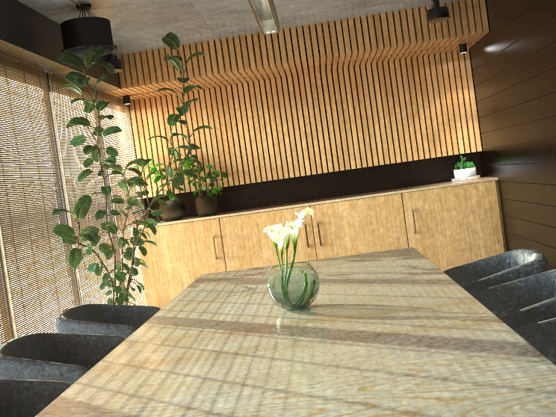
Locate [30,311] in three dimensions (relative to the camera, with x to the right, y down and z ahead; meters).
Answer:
(-2.13, 0.88, 5.69)

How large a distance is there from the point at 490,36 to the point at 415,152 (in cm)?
192

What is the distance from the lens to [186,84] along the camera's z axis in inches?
347

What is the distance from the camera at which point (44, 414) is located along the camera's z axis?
2.41 m

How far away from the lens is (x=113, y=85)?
26.6 feet

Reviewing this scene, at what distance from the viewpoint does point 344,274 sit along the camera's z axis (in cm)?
464

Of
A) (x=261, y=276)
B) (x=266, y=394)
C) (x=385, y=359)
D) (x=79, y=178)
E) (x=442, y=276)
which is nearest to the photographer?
(x=266, y=394)

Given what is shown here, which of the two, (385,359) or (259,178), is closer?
(385,359)

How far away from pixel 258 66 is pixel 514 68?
301 centimetres

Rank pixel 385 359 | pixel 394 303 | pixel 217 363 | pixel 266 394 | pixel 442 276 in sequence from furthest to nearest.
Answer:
pixel 442 276, pixel 394 303, pixel 217 363, pixel 385 359, pixel 266 394

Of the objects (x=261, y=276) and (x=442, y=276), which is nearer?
(x=442, y=276)

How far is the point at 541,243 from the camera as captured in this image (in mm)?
7247

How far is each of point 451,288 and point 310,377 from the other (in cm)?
152

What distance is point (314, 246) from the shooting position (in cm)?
891

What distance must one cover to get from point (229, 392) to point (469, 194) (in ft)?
22.7

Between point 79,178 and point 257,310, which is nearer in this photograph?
point 257,310

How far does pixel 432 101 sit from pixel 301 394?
7.62 metres

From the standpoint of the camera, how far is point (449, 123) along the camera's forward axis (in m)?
9.31

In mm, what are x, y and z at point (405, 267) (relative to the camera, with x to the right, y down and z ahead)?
(880, 405, 4602)

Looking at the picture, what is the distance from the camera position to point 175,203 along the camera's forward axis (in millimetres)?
9140

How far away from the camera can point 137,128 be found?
957 cm

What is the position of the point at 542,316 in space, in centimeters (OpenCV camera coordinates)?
(130, 53, 328)

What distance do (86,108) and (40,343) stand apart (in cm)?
345
